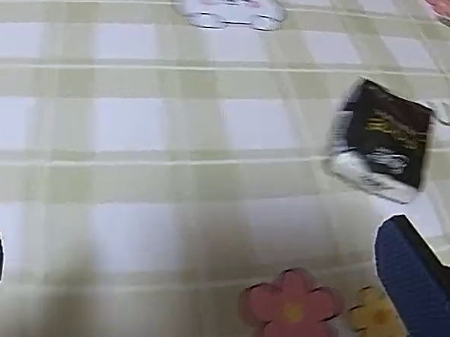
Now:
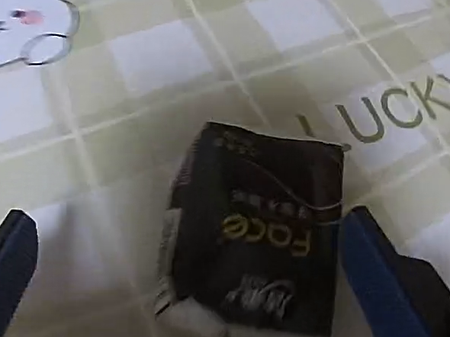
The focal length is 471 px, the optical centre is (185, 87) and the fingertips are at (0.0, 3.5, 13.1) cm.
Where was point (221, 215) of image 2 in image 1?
[369, 118]
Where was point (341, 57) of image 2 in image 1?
[434, 79]
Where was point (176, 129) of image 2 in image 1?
[341, 84]
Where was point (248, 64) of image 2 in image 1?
[382, 66]
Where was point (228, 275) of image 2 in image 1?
[375, 144]
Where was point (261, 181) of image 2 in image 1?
[392, 110]
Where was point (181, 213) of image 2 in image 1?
[352, 112]
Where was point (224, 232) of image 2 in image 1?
[370, 125]
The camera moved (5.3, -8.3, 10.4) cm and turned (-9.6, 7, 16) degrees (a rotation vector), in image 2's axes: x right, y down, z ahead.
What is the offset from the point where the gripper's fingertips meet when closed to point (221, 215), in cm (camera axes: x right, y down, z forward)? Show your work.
In image 1: (369, 118)
Lens distortion: significant, but it mostly cancels in the depth
With the camera's turn undone = (369, 118) rotated by (9.6, -7, -16) degrees = (298, -3)
Disparity in y = -3 - 215 = -218 px
Pixels from centre = -3 - 87 = -90 px
Depth = (focal length * move down - pixels from centre * move ahead) / disparity = (471 * (-8.3) - (-90) * 10.4) / (-218) = (-3909.3 - (-936)) / (-218) = -2973.3 / (-218) = 13.6 cm
Right of the camera = (x - centre x) * depth / focal length = (221 - 185) * 13.6 / 471 = 1.0 cm
Down from the camera = (y - centre y) * depth / focal length = (215 - 87) * 13.6 / 471 = 3.7 cm
Offset = (right, down, depth) - fingertips = (1.0, 3.7, 13.6) - (0.0, 3.5, 13.1) = (1.0, 0.2, 0.5) cm
If I closed now, would that point be between the fingertips? yes
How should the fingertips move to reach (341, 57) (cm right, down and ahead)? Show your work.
In image 1: (434, 79)
Lens distortion: too large to triangulate
Estimated depth ~ 19.5 cm
Right of the camera ~ 6.7 cm
Down from the camera ~ -1.3 cm
Offset = (right, down, depth) - fingertips = (6.7, -1.3, 19.5) - (0.0, 3.5, 13.1) = (6.7, -4.8, 6.4) cm
If I closed now, would that point be between the fingertips? no
